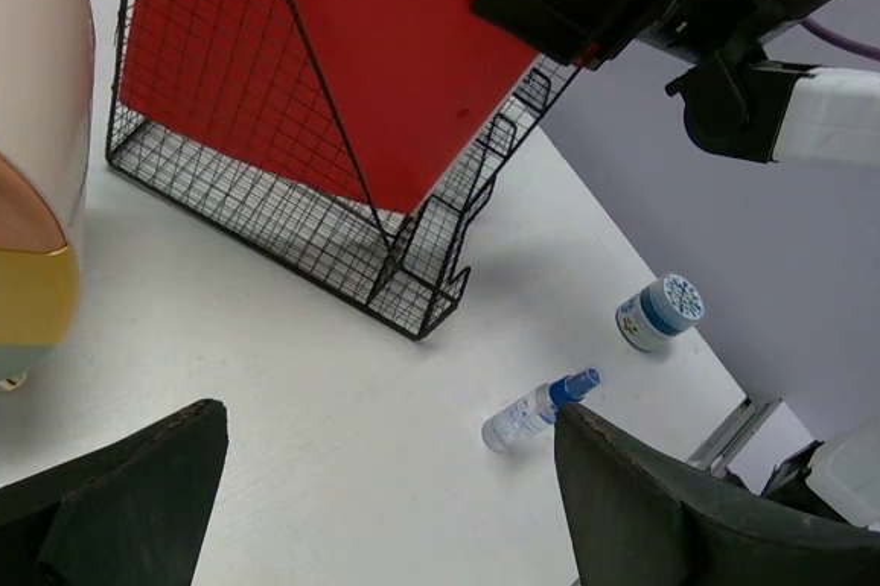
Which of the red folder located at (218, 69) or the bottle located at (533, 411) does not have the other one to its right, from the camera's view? The bottle
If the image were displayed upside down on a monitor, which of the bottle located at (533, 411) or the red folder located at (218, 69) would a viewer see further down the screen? The red folder
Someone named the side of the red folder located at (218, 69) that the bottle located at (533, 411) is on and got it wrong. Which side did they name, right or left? Left
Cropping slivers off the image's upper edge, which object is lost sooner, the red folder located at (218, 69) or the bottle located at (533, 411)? The red folder
